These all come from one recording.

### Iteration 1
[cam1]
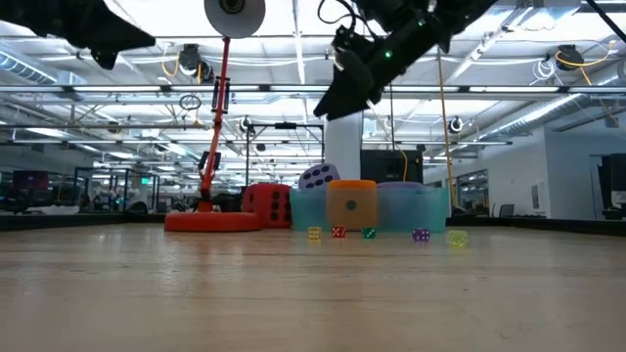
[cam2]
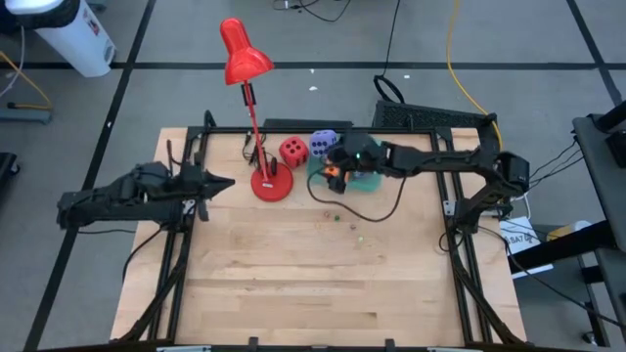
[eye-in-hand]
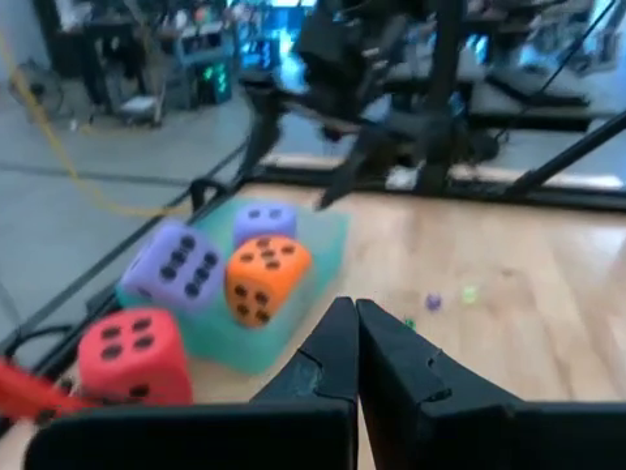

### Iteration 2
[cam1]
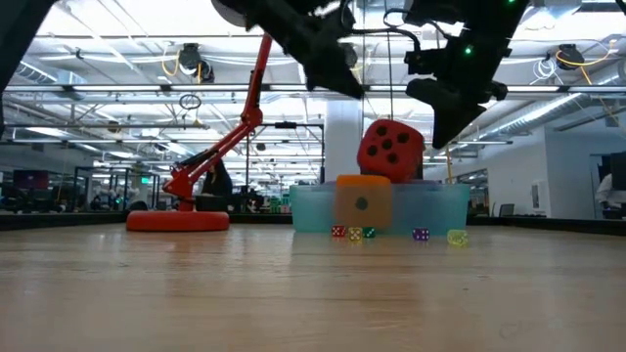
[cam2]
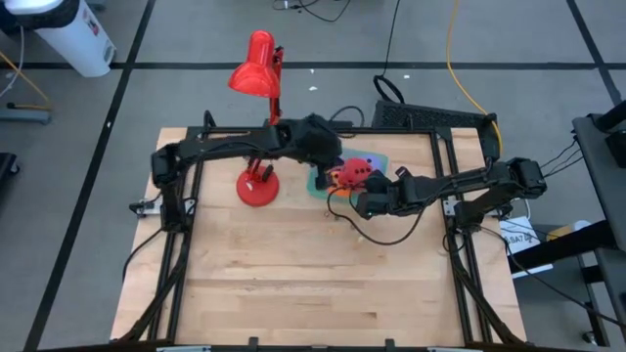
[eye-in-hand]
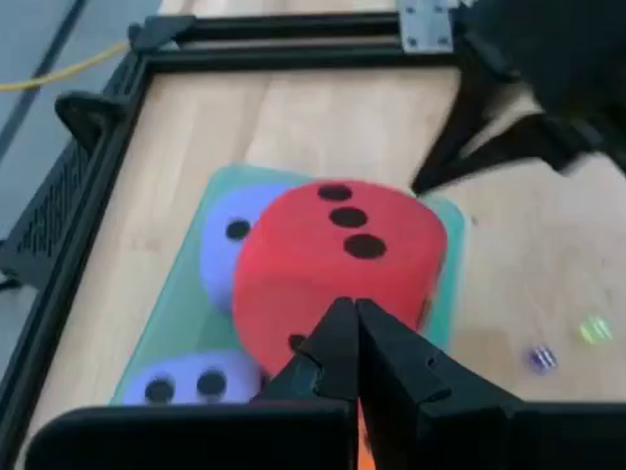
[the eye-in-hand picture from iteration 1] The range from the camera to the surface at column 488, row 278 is 54.6 cm.
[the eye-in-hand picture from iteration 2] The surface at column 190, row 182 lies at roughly 39.4 cm from the camera.
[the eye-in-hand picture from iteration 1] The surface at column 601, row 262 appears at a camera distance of 57.6 cm.
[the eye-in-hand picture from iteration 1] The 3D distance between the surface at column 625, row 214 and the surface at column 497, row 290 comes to 34.2 cm.
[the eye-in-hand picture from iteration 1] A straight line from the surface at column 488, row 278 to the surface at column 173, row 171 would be 289.7 cm long.
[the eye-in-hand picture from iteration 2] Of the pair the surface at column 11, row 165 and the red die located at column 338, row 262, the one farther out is the surface at column 11, row 165.
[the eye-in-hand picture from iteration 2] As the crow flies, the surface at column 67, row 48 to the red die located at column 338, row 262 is 218.3 cm.
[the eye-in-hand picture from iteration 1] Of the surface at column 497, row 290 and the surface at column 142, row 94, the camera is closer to the surface at column 497, row 290.
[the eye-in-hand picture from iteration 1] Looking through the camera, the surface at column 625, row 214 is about 68.8 cm away.
